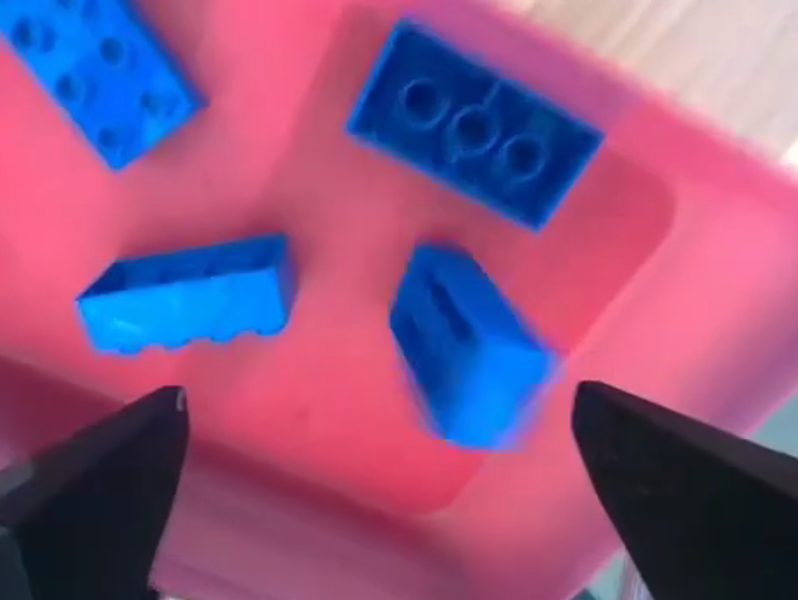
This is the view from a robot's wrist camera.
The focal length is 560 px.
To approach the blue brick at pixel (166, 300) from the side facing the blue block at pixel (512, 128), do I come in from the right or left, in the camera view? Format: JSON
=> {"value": "right"}
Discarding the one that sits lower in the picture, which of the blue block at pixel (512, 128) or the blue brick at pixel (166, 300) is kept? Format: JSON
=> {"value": "the blue block"}
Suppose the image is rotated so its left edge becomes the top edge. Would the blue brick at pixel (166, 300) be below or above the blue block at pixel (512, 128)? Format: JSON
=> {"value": "above"}
